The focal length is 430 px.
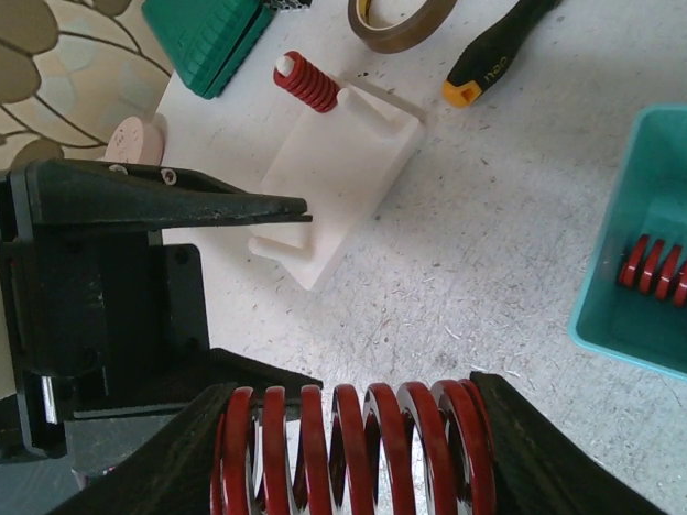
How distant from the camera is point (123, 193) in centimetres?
12.8

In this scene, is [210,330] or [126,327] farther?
[210,330]

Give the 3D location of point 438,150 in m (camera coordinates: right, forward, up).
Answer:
(0.070, 0.315, 0.079)

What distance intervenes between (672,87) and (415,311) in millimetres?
200

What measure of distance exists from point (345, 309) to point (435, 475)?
10.41 inches

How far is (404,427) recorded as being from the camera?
8.7 centimetres

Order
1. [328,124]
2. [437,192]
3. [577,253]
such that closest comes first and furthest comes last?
1. [577,253]
2. [437,192]
3. [328,124]

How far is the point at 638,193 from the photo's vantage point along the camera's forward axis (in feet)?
0.673

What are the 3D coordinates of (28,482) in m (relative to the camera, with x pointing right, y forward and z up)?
(-0.109, 0.147, -0.078)

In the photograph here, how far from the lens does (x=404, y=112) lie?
32.1 cm

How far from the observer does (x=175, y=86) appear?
1.844ft

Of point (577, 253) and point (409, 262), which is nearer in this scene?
point (577, 253)

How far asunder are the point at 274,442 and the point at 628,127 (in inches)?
10.56

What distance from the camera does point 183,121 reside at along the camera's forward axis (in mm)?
533

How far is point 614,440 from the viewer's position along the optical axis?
22.3cm

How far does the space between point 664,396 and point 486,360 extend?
0.091m

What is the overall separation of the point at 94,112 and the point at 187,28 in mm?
243

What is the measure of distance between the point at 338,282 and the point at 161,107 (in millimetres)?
402

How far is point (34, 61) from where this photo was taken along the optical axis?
559 millimetres

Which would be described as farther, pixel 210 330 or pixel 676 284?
pixel 210 330

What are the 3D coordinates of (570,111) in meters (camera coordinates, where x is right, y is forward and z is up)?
(0.143, 0.266, 0.092)

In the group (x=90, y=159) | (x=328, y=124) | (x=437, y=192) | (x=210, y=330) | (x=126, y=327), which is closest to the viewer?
(x=126, y=327)

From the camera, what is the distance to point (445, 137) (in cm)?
31.4
